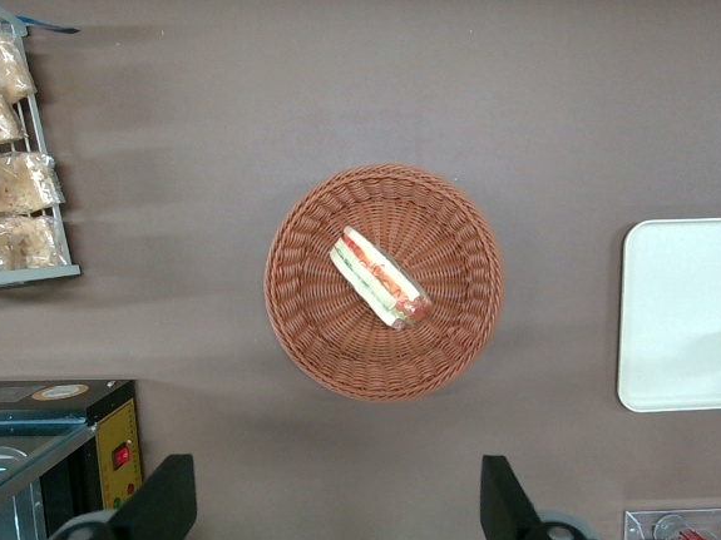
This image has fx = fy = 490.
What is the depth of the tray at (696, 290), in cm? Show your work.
Actual size ≈ 25.3 cm
Edges: (696, 219), (696, 409)
Size in pixels = 409 - 219 = 190 px
Distance = focal length · actual size / size in pixels = 490 · 25.3 / 190 = 65.2 cm
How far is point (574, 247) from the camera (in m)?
0.62
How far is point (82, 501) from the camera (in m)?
0.56
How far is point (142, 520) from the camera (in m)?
0.11
